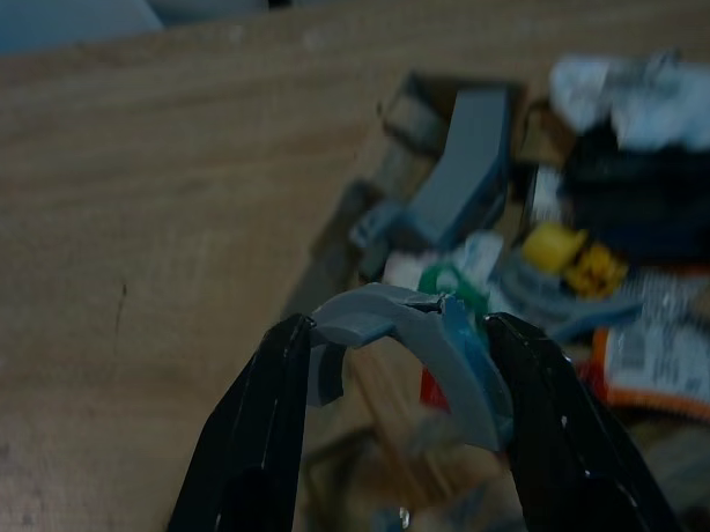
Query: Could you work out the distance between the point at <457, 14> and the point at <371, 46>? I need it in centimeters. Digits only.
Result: 8
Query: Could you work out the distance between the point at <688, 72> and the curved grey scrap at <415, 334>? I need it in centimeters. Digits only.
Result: 21
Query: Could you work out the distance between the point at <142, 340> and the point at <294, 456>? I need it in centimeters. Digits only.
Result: 22
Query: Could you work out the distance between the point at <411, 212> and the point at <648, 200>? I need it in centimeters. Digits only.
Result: 10
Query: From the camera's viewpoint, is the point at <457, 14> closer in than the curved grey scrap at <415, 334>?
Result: no
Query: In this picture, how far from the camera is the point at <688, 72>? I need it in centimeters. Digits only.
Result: 21
